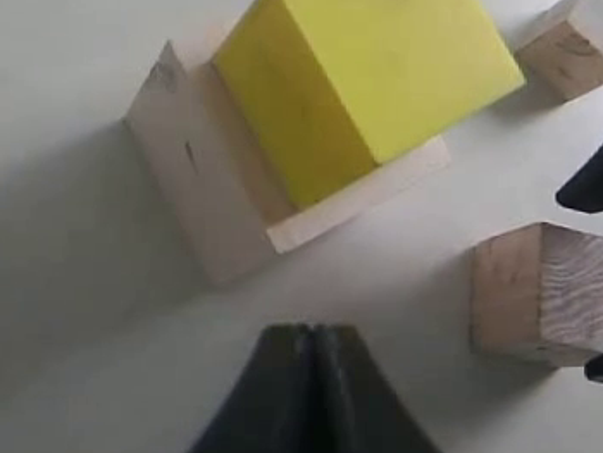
From where the picture was taken, the surface at (x=261, y=240) is about 28.3 cm away.
Of the surface at (x=97, y=362) and the surface at (x=447, y=352), the lower depth value goes to the surface at (x=97, y=362).
The nearer to the camera, of the surface at (x=596, y=252) and the surface at (x=317, y=105), is the surface at (x=317, y=105).
The distance between the lens and the surface at (x=250, y=329) is 34.9 cm.
The surface at (x=183, y=254) appears at a camera distance of 34.4 cm.
Measured point to point, the surface at (x=261, y=240) and the surface at (x=447, y=352) are 13.5 cm apart.
